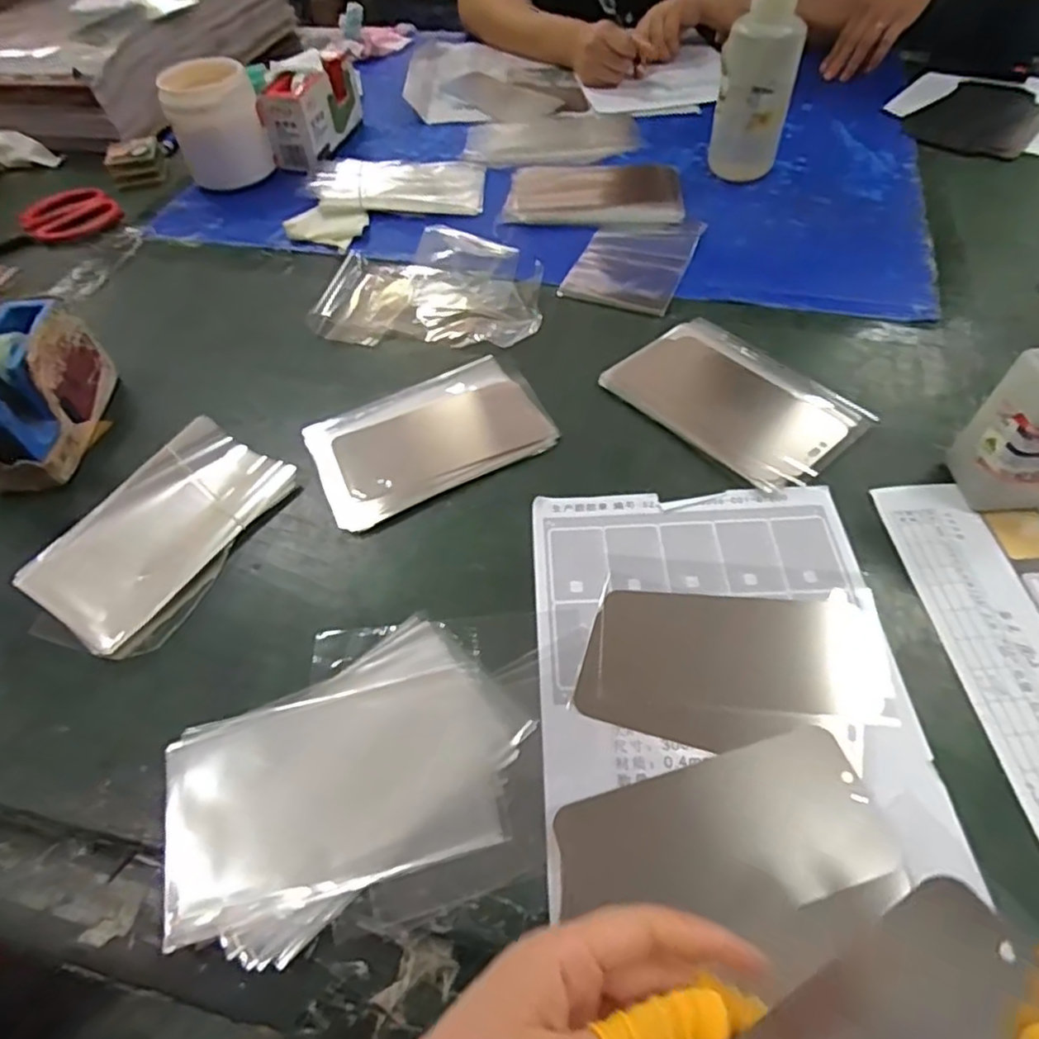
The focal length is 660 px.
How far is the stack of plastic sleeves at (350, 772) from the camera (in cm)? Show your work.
Opposite edges: (163, 932), (534, 719)
Real size ~ 23.8 cm
Size in the image = sqrt((534 - 163)**2 + (932 - 719)**2) = 428 px
Distance = focal length * real size / size in the image = 660 * 23.8 / 428 = 36.7 cm
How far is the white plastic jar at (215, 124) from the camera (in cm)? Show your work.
Opposite edges: (191, 60), (245, 188)
Real size ~ 15.3 cm
Size in the image = sqrt((245 - 191)**2 + (188 - 60)**2) = 139 px
Distance = focal length * real size / size in the image = 660 * 15.3 / 139 = 72.6 cm
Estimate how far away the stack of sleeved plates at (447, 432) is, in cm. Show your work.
Opposite edges: (321, 485), (537, 400)
Real size ~ 17.9 cm
Size in the image = sqrt((537 - 321)**2 + (485 - 400)**2) = 232 px
Distance = focal length * real size / size in the image = 660 * 17.9 / 232 = 50.9 cm
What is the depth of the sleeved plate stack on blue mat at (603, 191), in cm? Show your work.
Opposite edges: (506, 198), (682, 194)
Real size ~ 19.0 cm
Size in the image = sqrt((682 - 506)**2 + (198 - 194)**2) = 176 px
Distance = focal length * real size / size in the image = 660 * 19.0 / 176 = 71.2 cm
